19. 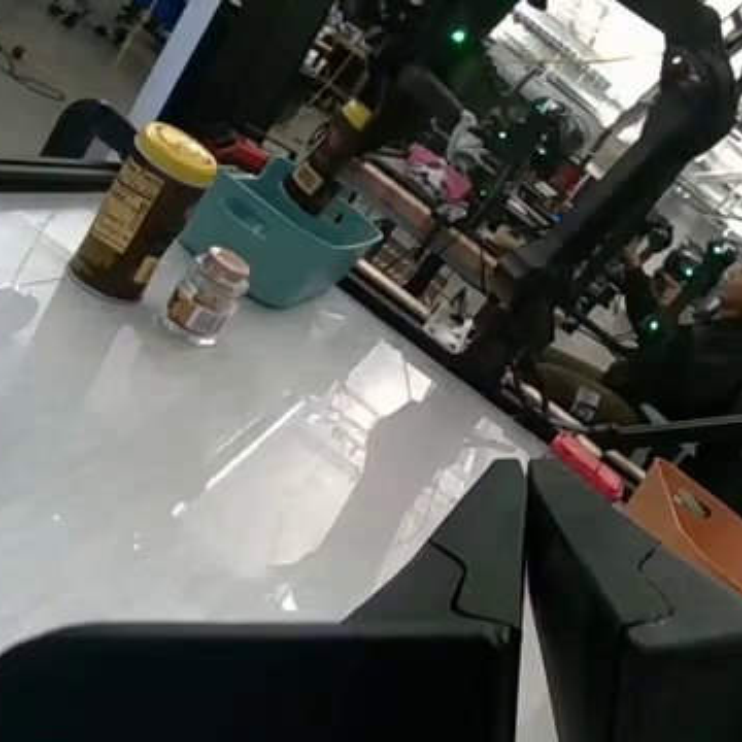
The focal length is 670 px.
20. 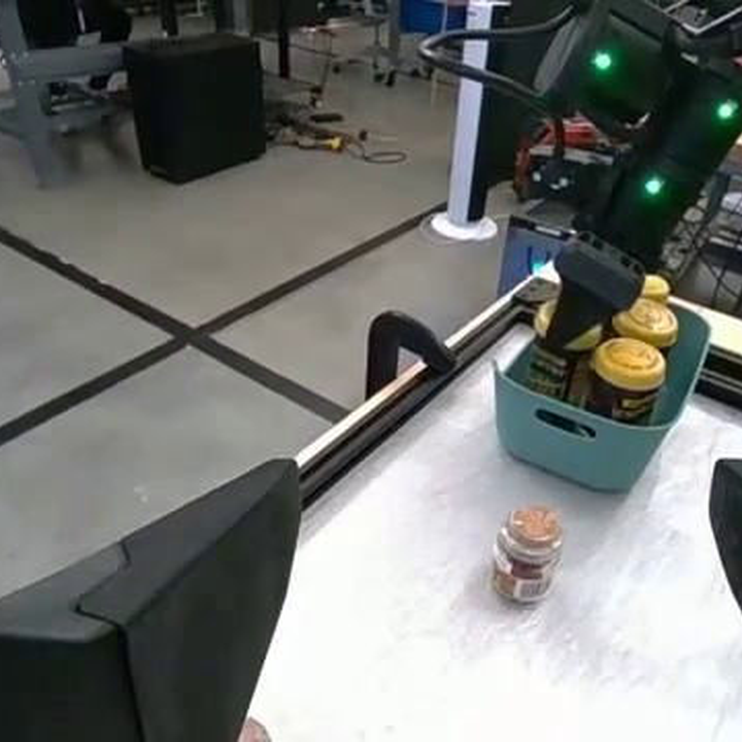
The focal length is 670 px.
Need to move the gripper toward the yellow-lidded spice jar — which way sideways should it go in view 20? Right
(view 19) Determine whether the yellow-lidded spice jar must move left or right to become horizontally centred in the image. Right
